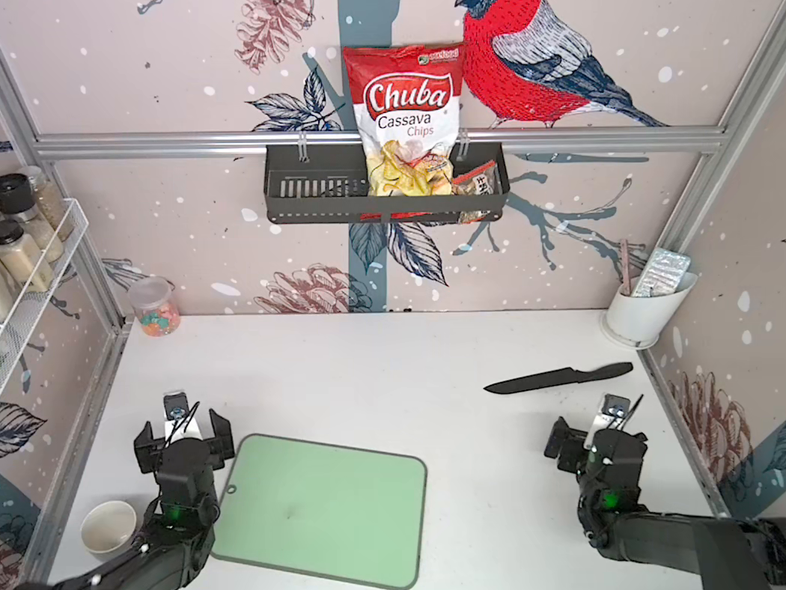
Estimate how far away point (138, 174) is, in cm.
102.0
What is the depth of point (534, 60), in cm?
88.2
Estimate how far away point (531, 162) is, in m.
1.025
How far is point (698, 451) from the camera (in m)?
1.050
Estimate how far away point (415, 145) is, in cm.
85.7
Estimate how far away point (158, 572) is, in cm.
58.3
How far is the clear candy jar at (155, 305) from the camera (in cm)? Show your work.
Opposite edges: (149, 274), (161, 336)
Real size ~ 13.5 cm
Size in the image = sqrt((161 - 149)**2 + (336 - 274)**2) = 63 px
Focal length ~ 540 px
Distance from the camera = focal length * real size / size in the image = 540 * 13.5 / 63 = 115.7 cm
